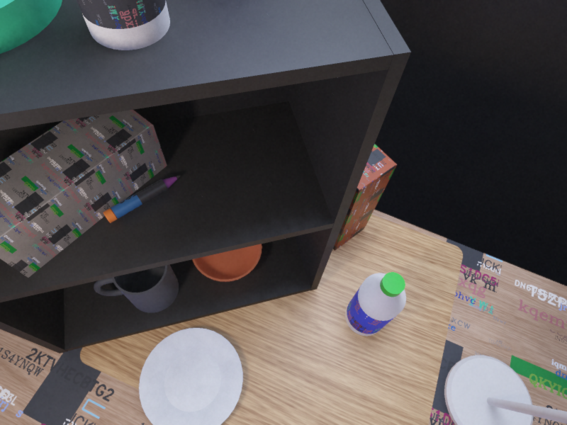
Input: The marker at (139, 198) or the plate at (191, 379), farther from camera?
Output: plate
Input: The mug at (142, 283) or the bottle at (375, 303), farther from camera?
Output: mug
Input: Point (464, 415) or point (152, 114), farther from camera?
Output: point (464, 415)
